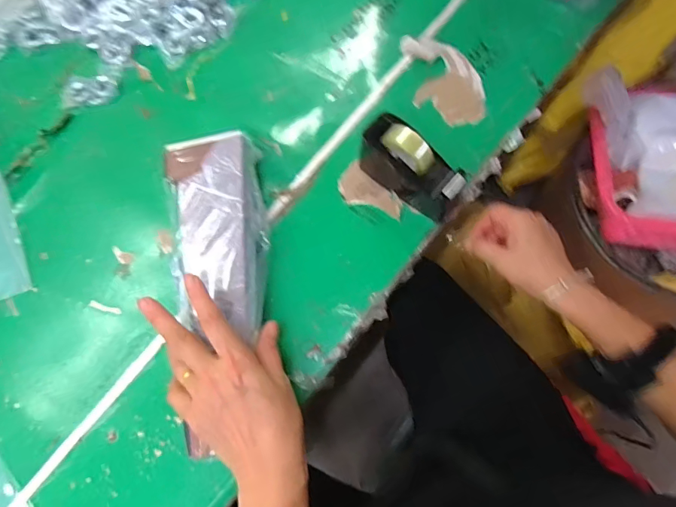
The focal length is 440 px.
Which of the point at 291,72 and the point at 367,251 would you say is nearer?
the point at 367,251

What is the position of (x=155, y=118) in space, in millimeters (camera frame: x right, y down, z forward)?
(-212, -157, 530)

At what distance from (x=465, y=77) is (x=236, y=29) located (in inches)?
11.28

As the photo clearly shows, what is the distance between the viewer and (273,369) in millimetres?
387

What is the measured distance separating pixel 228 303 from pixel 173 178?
0.140m

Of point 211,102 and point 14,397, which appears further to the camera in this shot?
point 211,102

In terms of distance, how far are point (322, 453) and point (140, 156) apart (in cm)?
75.7

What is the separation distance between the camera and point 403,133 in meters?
0.415

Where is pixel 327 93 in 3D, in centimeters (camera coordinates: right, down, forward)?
(-1.1, -19.1, 52.6)

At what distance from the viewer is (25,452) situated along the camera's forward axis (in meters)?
0.436

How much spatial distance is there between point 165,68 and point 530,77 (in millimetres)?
434

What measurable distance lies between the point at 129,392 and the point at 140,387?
1.2 cm

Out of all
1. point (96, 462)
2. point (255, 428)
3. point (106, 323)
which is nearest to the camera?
point (255, 428)

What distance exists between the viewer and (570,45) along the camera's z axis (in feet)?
1.670

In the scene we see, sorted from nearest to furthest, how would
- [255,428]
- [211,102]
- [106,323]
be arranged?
[255,428] < [106,323] < [211,102]

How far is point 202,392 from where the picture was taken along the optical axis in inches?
14.24

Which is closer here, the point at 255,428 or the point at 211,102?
the point at 255,428

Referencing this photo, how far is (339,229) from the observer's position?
47.2 cm

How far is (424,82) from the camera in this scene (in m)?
0.508

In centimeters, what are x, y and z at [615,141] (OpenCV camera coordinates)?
(38.3, -15.5, 58.0)

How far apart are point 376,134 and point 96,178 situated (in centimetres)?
32.3

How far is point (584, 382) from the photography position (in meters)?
0.405

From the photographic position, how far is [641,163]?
1.903 feet
